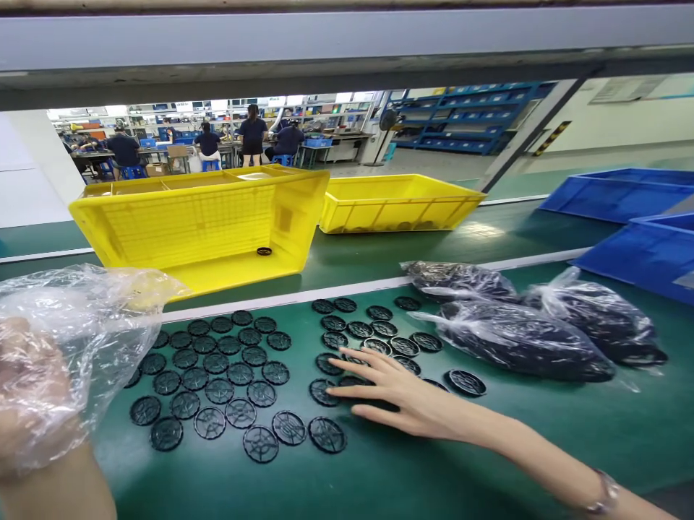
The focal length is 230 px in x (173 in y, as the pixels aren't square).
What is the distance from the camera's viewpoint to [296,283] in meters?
0.658

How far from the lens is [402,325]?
60.2 centimetres

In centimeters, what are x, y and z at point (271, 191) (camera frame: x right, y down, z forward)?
(-16.9, -23.8, 59.3)

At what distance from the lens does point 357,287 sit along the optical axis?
0.683m

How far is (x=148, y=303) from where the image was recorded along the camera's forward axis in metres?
0.181

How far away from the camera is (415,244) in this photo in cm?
107.0

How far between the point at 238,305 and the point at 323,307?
19.0cm

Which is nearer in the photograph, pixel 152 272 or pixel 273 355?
pixel 152 272

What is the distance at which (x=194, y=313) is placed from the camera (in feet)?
1.368

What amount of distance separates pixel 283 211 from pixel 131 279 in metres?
0.450

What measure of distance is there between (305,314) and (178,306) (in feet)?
0.953

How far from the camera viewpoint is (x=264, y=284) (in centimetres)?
59.9

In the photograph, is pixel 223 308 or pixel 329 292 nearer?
pixel 223 308

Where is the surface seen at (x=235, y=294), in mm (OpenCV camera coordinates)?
(-251, 121, 544)

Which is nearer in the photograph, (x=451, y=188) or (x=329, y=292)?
(x=329, y=292)

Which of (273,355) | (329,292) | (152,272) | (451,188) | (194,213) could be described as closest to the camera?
(152,272)

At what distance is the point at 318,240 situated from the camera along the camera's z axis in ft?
2.918

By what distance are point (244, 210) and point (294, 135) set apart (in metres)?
4.235

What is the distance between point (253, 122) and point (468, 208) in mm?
3647

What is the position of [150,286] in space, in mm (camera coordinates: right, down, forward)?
(-268, 57, 260)

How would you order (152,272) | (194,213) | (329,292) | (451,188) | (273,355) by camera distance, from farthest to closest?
1. (451,188)
2. (329,292)
3. (194,213)
4. (273,355)
5. (152,272)

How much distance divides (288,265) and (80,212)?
524 mm

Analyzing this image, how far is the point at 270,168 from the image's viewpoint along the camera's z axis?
523 millimetres
